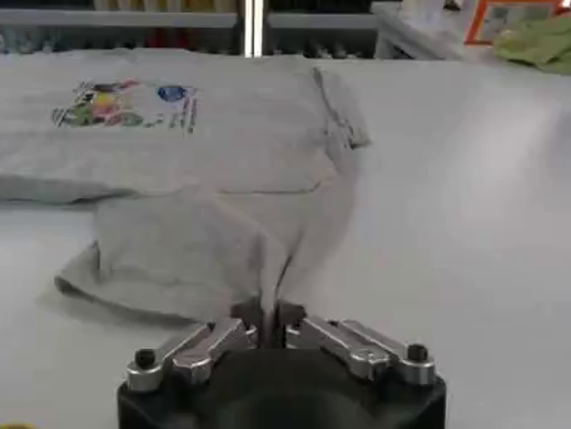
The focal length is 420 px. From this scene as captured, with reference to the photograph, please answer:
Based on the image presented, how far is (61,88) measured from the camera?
0.49 m

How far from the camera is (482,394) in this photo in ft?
0.65

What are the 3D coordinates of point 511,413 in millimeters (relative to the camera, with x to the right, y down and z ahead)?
(103, 91, 192)

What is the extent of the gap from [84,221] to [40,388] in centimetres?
13.0

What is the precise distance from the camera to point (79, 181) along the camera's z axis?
11.86 inches

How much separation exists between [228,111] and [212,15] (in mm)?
940

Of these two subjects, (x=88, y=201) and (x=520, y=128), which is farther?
(x=520, y=128)

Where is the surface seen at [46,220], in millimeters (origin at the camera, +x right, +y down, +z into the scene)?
(-168, 4, 279)

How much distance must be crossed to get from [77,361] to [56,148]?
0.24 metres

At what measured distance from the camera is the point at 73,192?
11.64 inches

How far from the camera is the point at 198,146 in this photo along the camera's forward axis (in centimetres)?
38.4

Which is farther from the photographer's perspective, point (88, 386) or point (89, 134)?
point (89, 134)

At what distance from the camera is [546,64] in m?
0.68

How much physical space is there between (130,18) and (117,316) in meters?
1.25

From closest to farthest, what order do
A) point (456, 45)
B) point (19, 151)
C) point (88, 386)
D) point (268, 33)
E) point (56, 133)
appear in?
point (88, 386), point (19, 151), point (56, 133), point (456, 45), point (268, 33)

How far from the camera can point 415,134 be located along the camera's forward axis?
0.44 meters

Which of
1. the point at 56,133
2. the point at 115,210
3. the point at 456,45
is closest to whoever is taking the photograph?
the point at 115,210

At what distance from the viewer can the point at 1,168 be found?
32.6 centimetres

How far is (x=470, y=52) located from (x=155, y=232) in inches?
27.83

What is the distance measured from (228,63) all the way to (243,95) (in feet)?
0.44

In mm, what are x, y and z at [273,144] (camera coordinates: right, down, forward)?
(-12, -66, 396)

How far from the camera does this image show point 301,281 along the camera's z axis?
0.25m

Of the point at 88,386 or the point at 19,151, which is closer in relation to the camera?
the point at 88,386
